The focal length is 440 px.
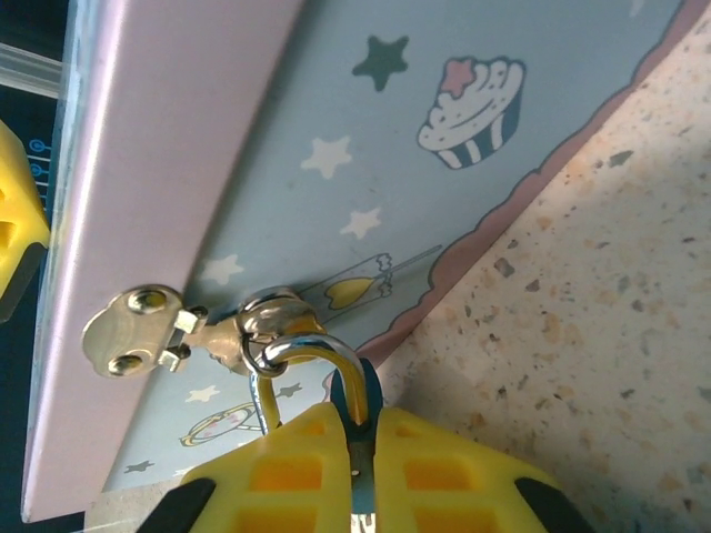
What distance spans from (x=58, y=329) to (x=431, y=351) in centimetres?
7.3

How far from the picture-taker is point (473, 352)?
0.09 m

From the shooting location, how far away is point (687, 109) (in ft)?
0.21

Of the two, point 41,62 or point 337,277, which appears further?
point 41,62

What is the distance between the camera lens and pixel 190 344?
0.08 meters

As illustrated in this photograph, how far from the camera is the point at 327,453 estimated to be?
0.233ft

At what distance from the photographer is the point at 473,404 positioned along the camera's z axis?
0.09 meters

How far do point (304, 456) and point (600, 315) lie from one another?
0.179ft

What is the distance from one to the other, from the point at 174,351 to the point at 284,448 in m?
0.03

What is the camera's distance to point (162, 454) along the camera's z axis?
114mm

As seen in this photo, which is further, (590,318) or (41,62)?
(41,62)

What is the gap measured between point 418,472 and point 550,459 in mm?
26

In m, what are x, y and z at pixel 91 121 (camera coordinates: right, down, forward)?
(-0.027, -0.015, 0.043)

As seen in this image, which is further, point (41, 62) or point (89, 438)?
point (41, 62)

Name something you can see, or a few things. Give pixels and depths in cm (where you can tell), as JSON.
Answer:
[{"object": "tin", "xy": [444, 222], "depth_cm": 7.9}, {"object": "hasp ring", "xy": [267, 317]}, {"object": "padlock", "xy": [358, 398], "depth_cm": 8.6}]

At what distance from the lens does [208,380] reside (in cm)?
9.3

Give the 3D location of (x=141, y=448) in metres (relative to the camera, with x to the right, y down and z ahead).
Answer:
(-0.053, 0.043, 0.105)

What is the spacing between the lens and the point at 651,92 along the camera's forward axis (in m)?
0.07
